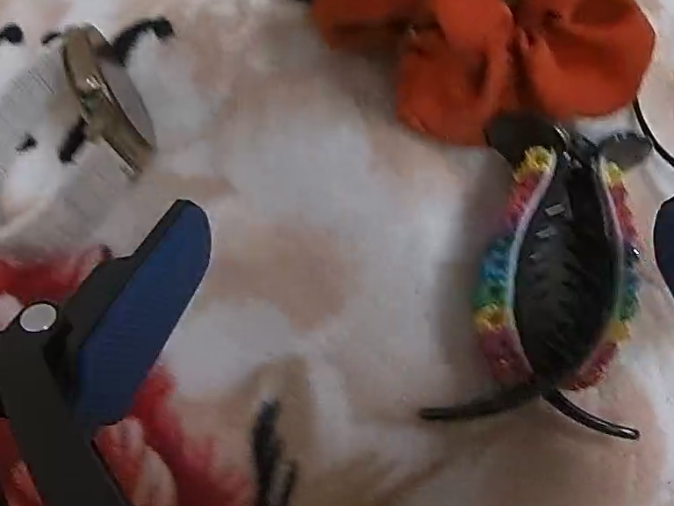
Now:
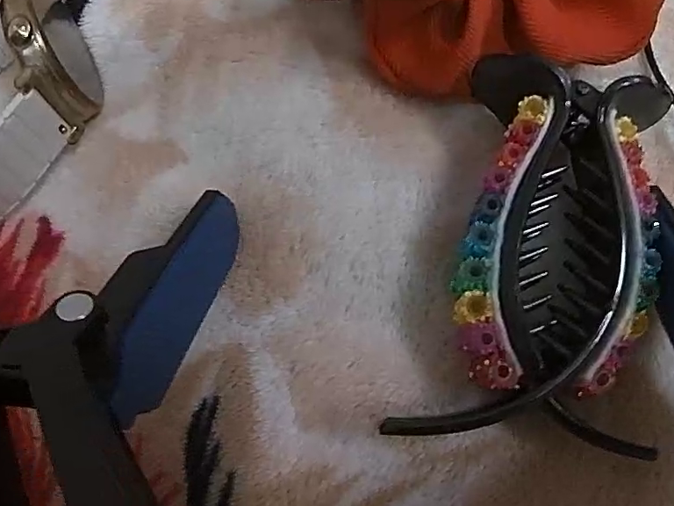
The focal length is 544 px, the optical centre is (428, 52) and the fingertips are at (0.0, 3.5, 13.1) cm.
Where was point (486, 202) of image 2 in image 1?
[502, 236]
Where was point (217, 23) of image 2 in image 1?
[260, 73]
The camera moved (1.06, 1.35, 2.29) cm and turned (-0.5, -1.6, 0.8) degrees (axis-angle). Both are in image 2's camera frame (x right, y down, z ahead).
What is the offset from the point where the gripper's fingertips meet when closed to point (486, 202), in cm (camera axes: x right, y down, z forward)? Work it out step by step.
In image 1: (502, 236)
Lens distortion: small
Corrected for the turn = (502, 236) rotated by (0.5, 1.6, -0.8) degrees = (520, 230)
Shift in x = 520 - 486 = 34 px
Pixels from centre = 520 - 428 = 92 px
Depth = (focal length * move right - pixels from centre * move ahead) / shift = (544 * 1.06 - 92 * 2.29) / 34 = (576.64 - 210.68) / 34 = 365.96 / 34 = 10.8 cm
Right of the camera = (x - centre x) * depth / focal length = (486 - 428) * 10.8 / 544 = 1.2 cm
Down from the camera = (y - centre y) * depth / focal length = (202 - 52) * 10.8 / 544 = 3.0 cm
From the fingertips = (right, down, depth) - fingertips = (1.2, 3.0, 10.8) - (0.0, 3.5, 13.1) = (1.2, -0.5, -2.3) cm
Between the fingers? maybe
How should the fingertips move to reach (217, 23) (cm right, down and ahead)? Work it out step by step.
In image 1: (260, 73)
Lens distortion: too large to triangulate
Depth ~ 14.3 cm
Right of the camera ~ -5.9 cm
Down from the camera ~ -0.8 cm
From the fingertips = (right, down, depth) - fingertips = (-5.9, -0.8, 14.3) - (0.0, 3.5, 13.1) = (-5.9, -4.3, 1.2) cm
Between the fingers? no
